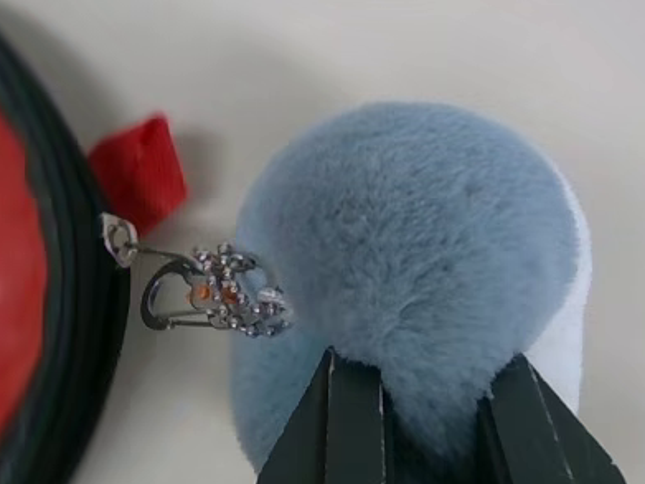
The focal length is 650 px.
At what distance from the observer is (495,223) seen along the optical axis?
78 mm

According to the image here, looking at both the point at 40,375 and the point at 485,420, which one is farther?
the point at 40,375

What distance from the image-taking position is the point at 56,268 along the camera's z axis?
0.148 m

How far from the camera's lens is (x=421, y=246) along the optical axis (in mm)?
78

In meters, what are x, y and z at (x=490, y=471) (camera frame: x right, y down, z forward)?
(0.018, 0.024, 0.066)

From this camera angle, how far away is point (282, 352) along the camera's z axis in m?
0.088

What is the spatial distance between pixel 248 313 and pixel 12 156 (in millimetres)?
91

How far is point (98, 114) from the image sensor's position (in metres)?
0.170

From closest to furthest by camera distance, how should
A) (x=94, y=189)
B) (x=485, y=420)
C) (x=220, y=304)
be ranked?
(x=485, y=420) → (x=220, y=304) → (x=94, y=189)

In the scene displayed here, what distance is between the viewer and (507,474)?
64 millimetres

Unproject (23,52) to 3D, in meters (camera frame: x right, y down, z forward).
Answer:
(-0.077, -0.049, 0.171)

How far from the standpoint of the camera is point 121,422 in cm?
14.7

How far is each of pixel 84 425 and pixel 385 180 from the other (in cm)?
10.2

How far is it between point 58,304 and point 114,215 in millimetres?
25

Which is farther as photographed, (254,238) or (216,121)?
(216,121)

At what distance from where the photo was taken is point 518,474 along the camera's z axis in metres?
0.064

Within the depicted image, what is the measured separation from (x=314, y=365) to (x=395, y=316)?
13 mm

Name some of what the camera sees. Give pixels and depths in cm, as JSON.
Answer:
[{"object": "grey-blue fluffy pompom charm", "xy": [416, 270], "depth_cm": 7.7}]
